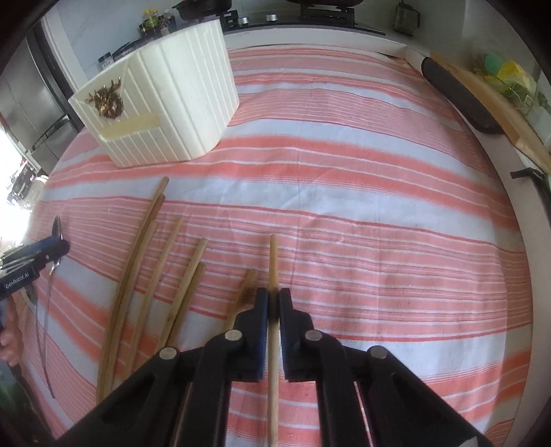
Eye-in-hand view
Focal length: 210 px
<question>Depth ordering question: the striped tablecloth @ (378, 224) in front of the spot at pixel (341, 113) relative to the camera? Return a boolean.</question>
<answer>True</answer>
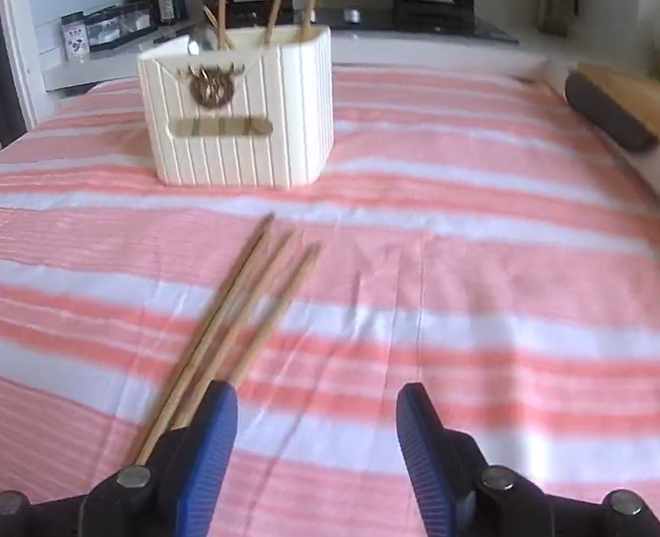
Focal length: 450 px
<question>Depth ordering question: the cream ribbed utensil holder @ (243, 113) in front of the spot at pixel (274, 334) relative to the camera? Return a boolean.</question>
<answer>False</answer>
